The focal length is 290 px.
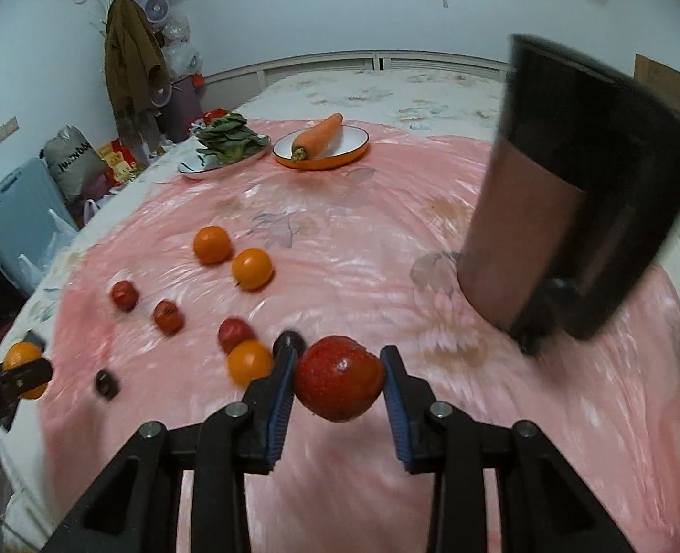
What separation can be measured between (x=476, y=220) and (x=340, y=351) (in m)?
0.202

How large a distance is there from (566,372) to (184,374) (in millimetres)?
329

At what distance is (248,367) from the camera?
0.653 feet

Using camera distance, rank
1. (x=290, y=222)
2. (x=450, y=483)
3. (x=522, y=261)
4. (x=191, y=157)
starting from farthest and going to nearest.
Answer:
1. (x=191, y=157)
2. (x=290, y=222)
3. (x=522, y=261)
4. (x=450, y=483)

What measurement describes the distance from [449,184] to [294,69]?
72.49 inches

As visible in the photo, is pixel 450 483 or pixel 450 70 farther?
pixel 450 70

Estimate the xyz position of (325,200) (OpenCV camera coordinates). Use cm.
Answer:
(-1.9, -9.8, 37.0)

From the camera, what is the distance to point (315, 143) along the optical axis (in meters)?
0.441

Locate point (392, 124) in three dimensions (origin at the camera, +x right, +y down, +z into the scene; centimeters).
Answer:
(11.3, -32.6, 56.5)

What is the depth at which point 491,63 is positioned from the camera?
4.293ft

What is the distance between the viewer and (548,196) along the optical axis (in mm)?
146

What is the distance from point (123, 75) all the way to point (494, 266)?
1.947m

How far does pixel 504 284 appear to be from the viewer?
21.7 cm

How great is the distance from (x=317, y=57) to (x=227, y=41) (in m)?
0.687

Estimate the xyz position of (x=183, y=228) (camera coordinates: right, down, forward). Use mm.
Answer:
(-212, -65, 354)

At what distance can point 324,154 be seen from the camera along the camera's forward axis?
461mm

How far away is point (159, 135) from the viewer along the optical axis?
1577 millimetres

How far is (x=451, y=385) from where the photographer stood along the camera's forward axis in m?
0.190

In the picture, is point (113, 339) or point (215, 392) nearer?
point (215, 392)

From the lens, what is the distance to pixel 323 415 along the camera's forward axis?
0.326 feet

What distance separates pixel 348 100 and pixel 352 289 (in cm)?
71.5

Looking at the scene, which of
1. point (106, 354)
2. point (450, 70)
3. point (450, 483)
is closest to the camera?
point (450, 483)

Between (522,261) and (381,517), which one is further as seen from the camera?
(522,261)
